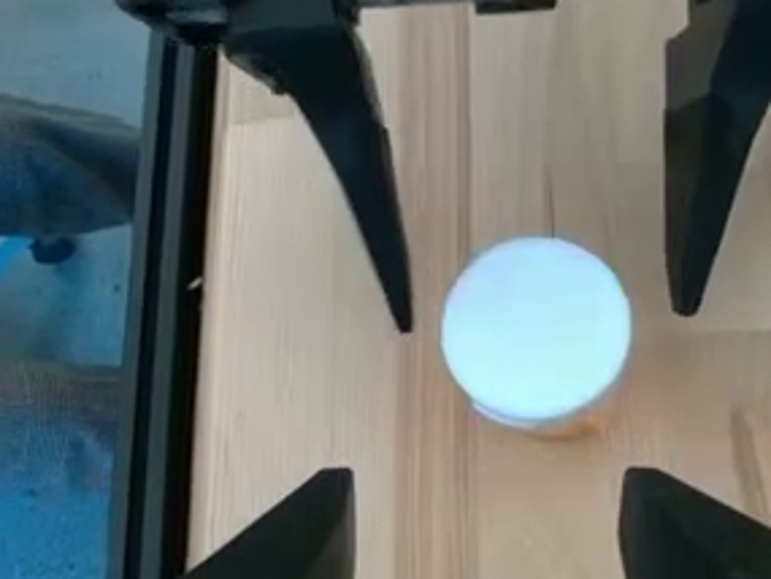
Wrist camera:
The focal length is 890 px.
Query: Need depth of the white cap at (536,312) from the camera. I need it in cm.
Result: Around 21.3 cm.
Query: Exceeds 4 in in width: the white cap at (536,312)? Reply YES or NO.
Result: NO.
